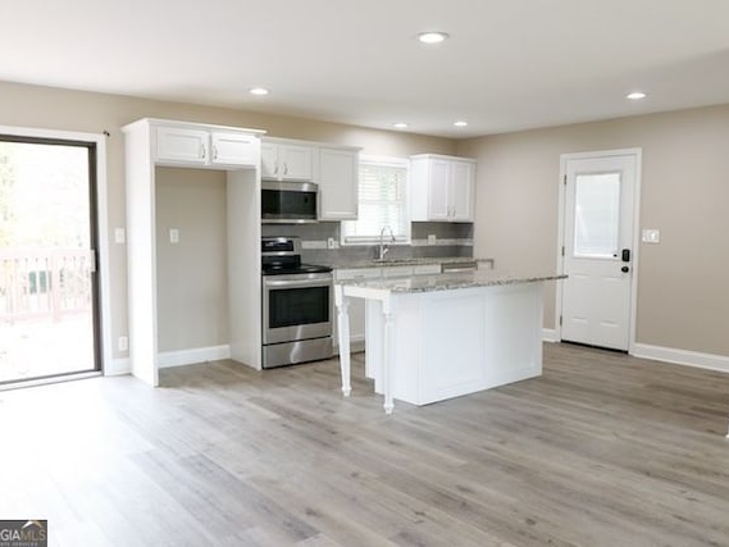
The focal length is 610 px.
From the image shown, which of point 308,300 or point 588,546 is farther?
point 308,300

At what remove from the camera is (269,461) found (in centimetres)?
351

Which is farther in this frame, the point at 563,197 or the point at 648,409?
the point at 563,197

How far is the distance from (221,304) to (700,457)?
4344 mm

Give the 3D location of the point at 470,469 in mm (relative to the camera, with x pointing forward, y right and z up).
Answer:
(3394, 598, -1100)

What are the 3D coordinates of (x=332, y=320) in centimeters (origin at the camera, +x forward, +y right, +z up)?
(612, -32, -48)

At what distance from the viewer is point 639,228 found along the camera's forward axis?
20.6 feet

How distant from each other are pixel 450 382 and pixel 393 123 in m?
3.34

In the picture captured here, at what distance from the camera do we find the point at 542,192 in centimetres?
718

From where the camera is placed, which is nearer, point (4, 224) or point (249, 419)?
point (249, 419)

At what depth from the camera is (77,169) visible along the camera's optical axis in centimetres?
532

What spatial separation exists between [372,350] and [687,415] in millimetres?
2403

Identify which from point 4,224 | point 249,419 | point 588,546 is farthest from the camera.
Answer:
point 4,224

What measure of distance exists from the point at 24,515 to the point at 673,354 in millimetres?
5695

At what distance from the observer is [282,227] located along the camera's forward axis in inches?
251

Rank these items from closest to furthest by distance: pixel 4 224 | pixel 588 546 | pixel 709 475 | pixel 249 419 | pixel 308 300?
pixel 588 546
pixel 709 475
pixel 249 419
pixel 4 224
pixel 308 300

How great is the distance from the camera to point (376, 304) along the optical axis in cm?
481

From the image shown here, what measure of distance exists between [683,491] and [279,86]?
4048mm

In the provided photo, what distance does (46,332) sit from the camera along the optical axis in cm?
551

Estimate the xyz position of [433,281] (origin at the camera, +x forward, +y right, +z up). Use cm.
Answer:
(473, 54, -6)

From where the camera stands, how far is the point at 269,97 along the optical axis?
549 cm

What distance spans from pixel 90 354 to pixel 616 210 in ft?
17.9

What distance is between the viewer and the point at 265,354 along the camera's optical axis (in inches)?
224
